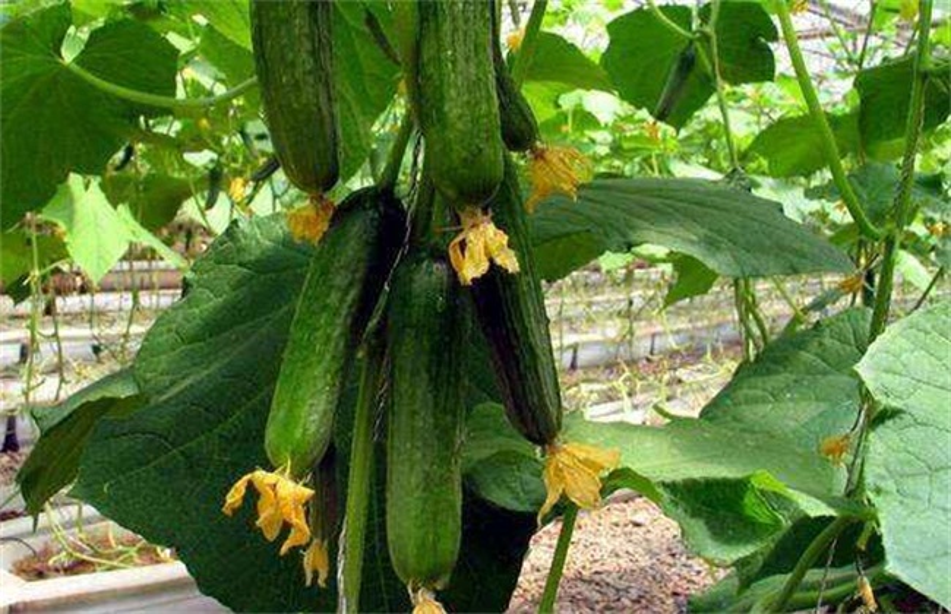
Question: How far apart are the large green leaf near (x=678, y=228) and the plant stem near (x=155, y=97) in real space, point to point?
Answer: 31.2 centimeters

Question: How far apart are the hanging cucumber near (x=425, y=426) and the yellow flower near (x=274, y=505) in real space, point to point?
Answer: 7.0 centimeters

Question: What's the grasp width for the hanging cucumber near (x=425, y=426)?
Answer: 3.0 centimeters

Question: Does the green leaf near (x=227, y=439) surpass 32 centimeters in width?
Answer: No

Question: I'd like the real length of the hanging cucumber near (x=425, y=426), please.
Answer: 13.8 centimeters

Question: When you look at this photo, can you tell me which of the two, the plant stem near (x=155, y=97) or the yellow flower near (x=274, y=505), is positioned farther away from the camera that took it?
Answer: The plant stem

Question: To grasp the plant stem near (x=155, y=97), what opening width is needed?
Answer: 0.7 centimeters

